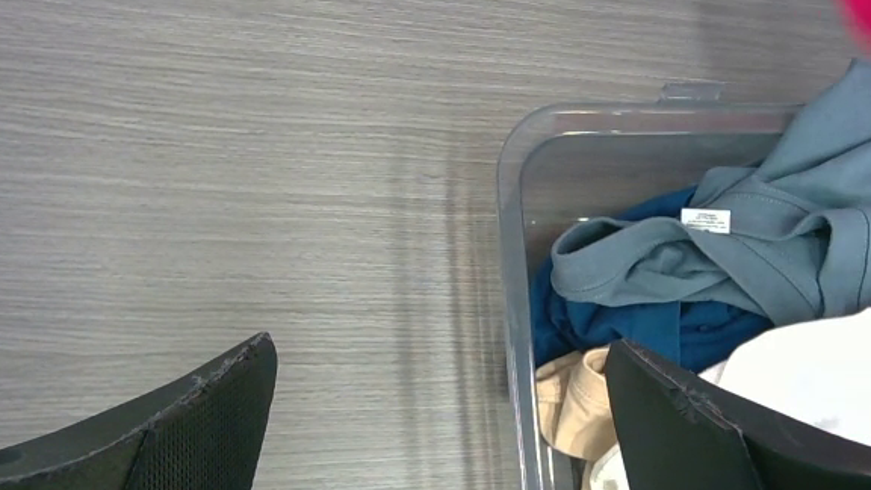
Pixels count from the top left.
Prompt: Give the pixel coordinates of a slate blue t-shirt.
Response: (838, 203)

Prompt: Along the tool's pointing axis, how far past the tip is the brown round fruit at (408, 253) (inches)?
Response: Can't see any brown round fruit

